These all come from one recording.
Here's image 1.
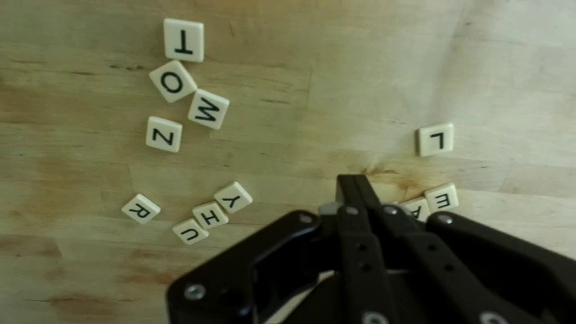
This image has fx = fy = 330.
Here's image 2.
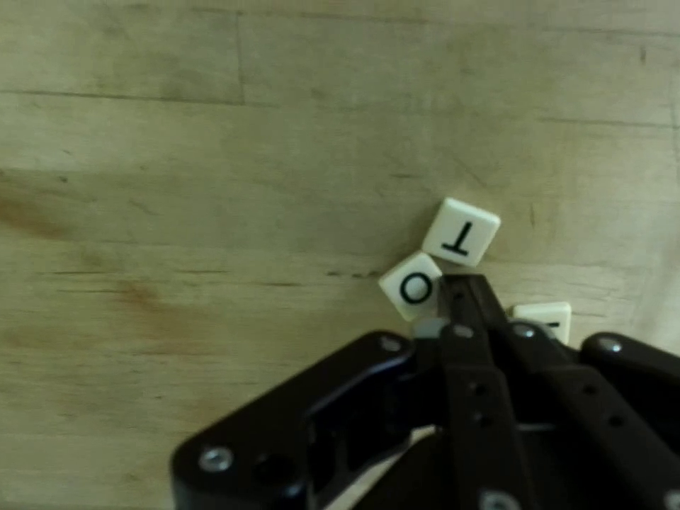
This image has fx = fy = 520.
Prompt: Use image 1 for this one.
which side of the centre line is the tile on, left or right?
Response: Left.

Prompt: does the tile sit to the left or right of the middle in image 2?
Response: Right.

